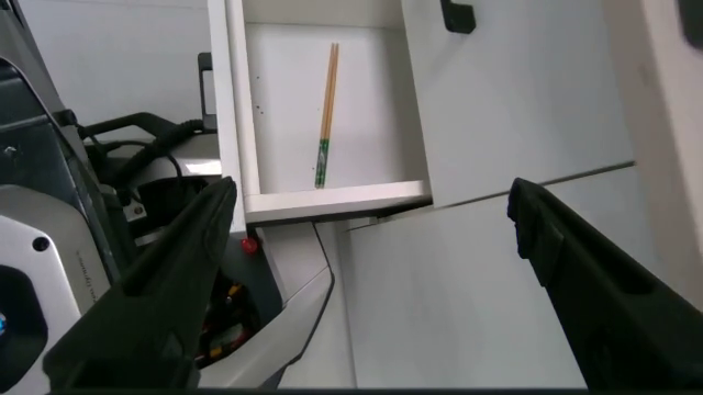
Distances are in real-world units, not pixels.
Question: For the log: distance between point (354, 278) and point (462, 307)?
Answer: 0.40 m

Question: What's the z-distance of point (621, 19) from the camera?
Answer: 0.16 m

Question: What's the depth of point (604, 130) in this frame?
Answer: 0.19 m

Question: Estimate how far point (621, 19) lies from point (380, 213) in the physical scene.
Answer: 0.40 m

Question: What's the depth to point (380, 213)?
Answer: 0.54 m

Question: which one closer to camera, point (462, 307) or point (488, 119)?
Answer: point (488, 119)

Question: How far is point (225, 54) from where the picture was taken?
Answer: 0.35 m

Question: From the camera, how far is point (354, 278)?
Answer: 0.72 m

